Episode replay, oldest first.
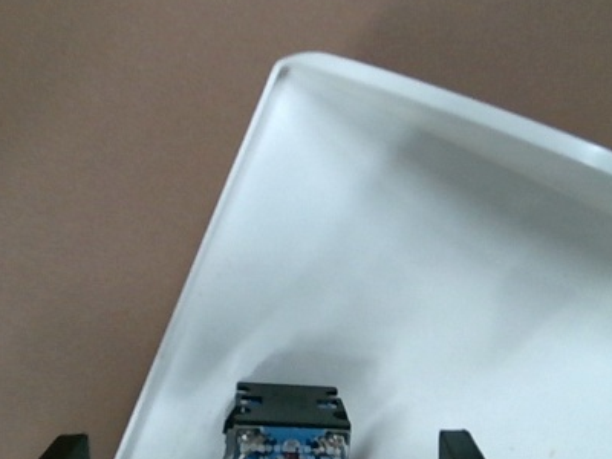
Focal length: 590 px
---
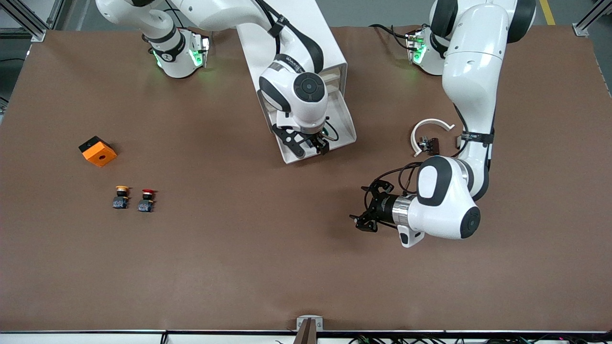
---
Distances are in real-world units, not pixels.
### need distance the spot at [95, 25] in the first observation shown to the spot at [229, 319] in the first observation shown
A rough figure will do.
Close to 5 inches.

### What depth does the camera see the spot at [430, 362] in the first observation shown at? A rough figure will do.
Somewhere near 8 inches.

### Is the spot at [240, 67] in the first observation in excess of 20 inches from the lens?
No.

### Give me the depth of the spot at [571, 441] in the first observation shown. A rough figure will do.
The depth is 8 inches.

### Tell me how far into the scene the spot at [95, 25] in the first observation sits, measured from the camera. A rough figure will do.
Its depth is about 9 inches.

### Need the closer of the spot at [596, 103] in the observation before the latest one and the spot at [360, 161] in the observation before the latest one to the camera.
The spot at [360, 161] in the observation before the latest one, it seems.

